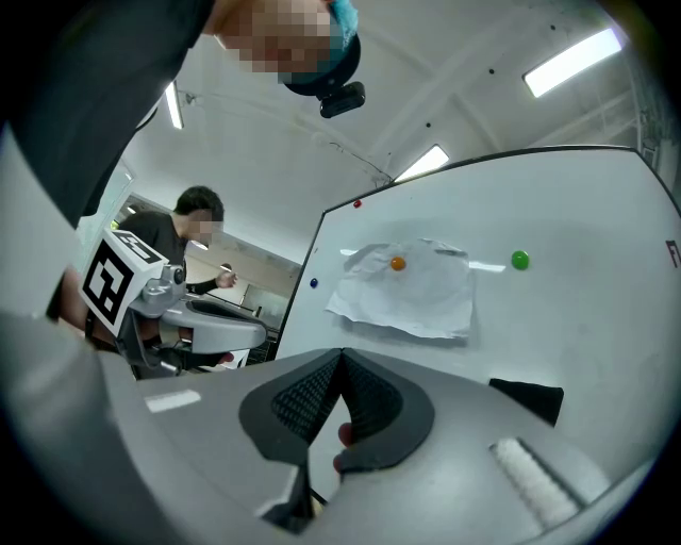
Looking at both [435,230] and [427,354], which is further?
[435,230]

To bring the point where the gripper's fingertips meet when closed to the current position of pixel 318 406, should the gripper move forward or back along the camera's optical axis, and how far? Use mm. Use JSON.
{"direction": "back", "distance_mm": 29}

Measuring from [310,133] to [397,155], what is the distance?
1282mm

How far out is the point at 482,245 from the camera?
0.246 m

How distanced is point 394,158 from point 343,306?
2368 millimetres

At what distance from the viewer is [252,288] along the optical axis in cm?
510.4

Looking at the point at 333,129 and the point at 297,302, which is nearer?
the point at 297,302

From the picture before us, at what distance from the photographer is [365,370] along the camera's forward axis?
0.078 meters

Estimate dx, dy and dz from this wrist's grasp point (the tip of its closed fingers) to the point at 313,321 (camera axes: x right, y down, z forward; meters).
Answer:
(-0.079, 0.097, 0.335)

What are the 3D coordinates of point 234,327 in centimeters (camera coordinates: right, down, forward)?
(-10.4, 5.5, 13.1)

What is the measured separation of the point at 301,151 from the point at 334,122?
68.0cm

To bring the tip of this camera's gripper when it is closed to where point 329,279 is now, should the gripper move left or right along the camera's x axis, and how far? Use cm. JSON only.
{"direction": "left", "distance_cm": 3.6}

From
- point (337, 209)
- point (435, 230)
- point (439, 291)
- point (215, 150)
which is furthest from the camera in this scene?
point (215, 150)

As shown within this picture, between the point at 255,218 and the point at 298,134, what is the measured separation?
158.0 cm

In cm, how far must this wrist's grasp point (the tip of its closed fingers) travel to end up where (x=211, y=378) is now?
7.6

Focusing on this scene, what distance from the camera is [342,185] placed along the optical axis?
2.579 m

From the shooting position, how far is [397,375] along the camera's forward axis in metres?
0.068

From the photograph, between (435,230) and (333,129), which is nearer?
(435,230)

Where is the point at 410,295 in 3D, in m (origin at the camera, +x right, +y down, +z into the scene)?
(0.130, 0.051, 0.299)

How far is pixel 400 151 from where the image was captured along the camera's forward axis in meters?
1.861

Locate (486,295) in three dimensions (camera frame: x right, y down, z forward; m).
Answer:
(0.236, 0.043, 0.212)

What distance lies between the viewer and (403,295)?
0.309 meters

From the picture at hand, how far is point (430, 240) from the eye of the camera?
0.320 meters

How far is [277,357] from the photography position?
47.8 cm

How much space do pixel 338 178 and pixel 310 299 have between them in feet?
8.308

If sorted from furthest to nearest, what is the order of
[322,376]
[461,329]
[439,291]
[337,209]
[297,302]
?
1. [337,209]
2. [297,302]
3. [439,291]
4. [461,329]
5. [322,376]

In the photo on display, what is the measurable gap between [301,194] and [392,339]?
3159 millimetres
